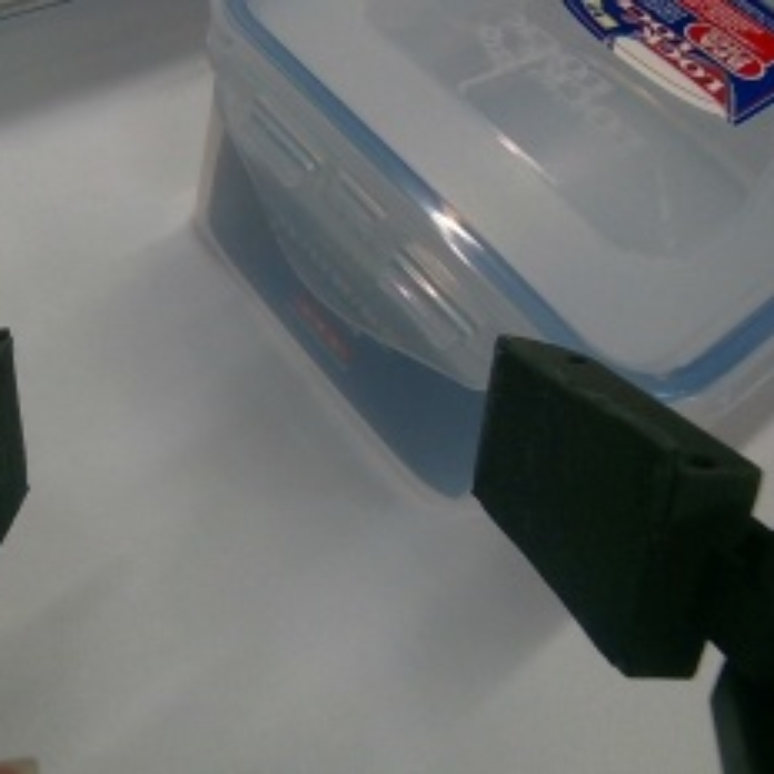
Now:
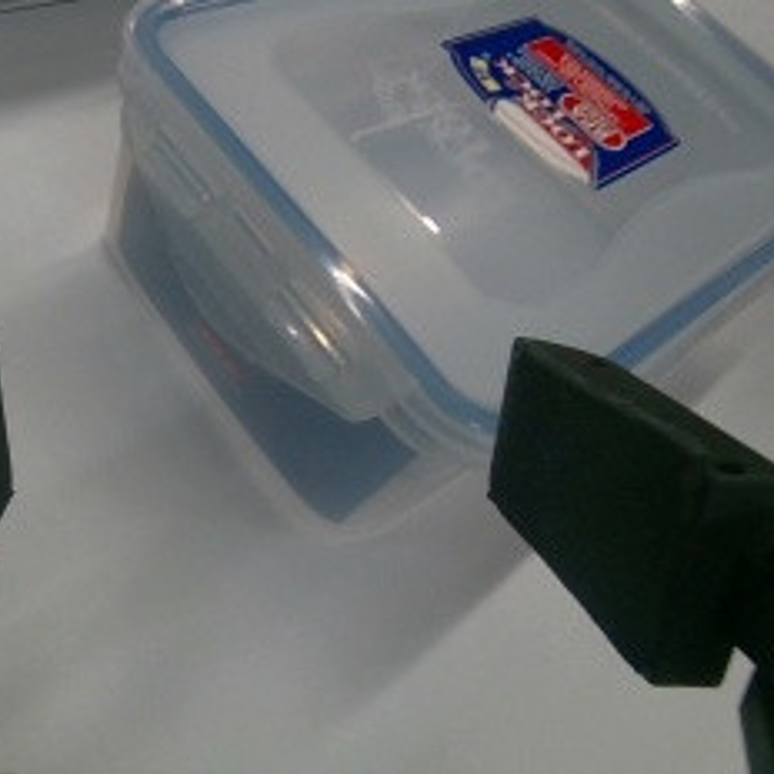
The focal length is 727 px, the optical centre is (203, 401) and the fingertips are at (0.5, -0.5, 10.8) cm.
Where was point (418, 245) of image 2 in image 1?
[542, 200]
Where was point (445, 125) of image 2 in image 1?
[559, 68]
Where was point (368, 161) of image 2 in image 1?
[478, 113]
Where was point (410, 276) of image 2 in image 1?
[537, 234]
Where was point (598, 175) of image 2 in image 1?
[736, 108]
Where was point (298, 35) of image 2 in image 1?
out of view
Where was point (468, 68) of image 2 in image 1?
[580, 5]
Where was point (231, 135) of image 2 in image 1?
[333, 98]
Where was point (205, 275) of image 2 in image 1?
[309, 248]
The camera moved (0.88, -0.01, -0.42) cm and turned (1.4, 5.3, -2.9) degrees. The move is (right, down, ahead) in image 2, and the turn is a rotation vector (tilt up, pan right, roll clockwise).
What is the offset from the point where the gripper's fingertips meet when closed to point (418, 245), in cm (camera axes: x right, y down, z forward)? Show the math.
In image 1: (542, 200)
Lens distortion: small
Without the rotation = (542, 200) rotated by (-1.4, -5.3, 2.9) degrees = (470, 241)
Disparity in x = 470 − 418 = 52 px
Pixels from centre = 470 − 203 = 267 px
Depth = (focal length × move right − pixels from centre × move ahead) ÷ disparity = (727 × 0.88 − 267 × (-0.42)) ÷ 52 = (639.76 − (-112.14)) ÷ 52 = 751.9 ÷ 52 = 14.5 cm
Right of the camera = (x − centre x) × depth ÷ focal length = (418 − 203) × 14.5 ÷ 727 = 4.3 cm
Down from the camera = (y − centre y) × depth ÷ focal length = (245 − 401) × 14.5 ÷ 727 = -3.1 cm
From the fingertips = (right, down, depth) − fingertips = (4.3, -3.1, 14.5) − (0.5, -0.5, 10.8) = (3.8, -2.6, 3.7) cm
Between the fingers? no
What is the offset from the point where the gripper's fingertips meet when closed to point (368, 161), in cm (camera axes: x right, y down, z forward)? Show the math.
In image 1: (478, 113)
Lens distortion: small
Without the rotation = (478, 113) rotated by (-1.4, -5.3, 2.9) degrees = (415, 154)
Disparity in x = 415 − 368 = 47 px
Pixels from centre = 415 − 203 = 212 px
Depth = (focal length × move right − pixels from centre × move ahead) ÷ disparity = (727 × 0.88 − 212 × (-0.42)) ÷ 47 = (639.76 − (-89.04)) ÷ 47 = 728.8 ÷ 47 = 15.5 cm
Right of the camera = (x − centre x) × depth ÷ focal length = (368 − 203) × 15.5 ÷ 727 = 3.5 cm
Down from the camera = (y − centre y) × depth ÷ focal length = (161 − 401) × 15.5 ÷ 727 = -5.1 cm
From the fingertips = (right, down, depth) − fingertips = (3.5, -5.1, 15.5) − (0.5, -0.5, 10.8) = (3.0, -4.6, 4.7) cm
Between the fingers? no
